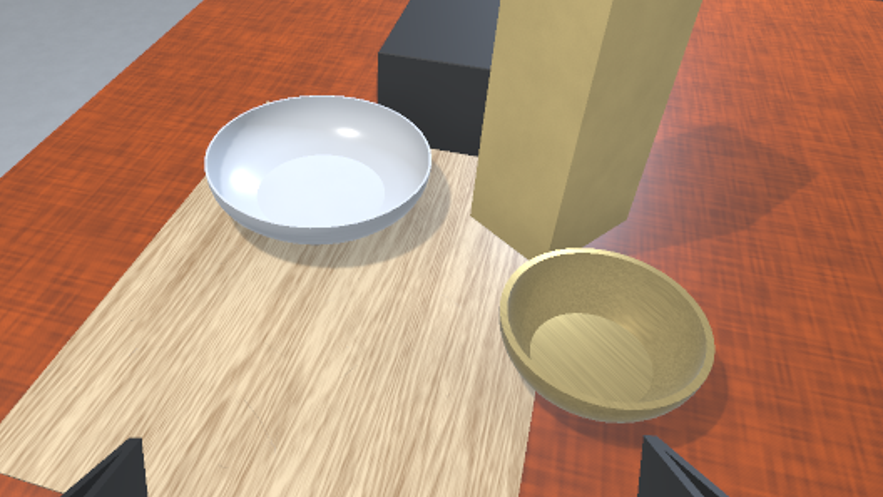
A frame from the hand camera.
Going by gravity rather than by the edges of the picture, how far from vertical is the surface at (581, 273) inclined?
22°
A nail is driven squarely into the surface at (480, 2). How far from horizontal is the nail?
90°
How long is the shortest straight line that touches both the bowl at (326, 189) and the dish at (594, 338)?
8.2 centimeters
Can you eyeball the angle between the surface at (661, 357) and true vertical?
45°
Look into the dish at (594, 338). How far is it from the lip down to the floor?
3.3 centimeters
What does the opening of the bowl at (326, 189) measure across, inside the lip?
14.6 centimeters
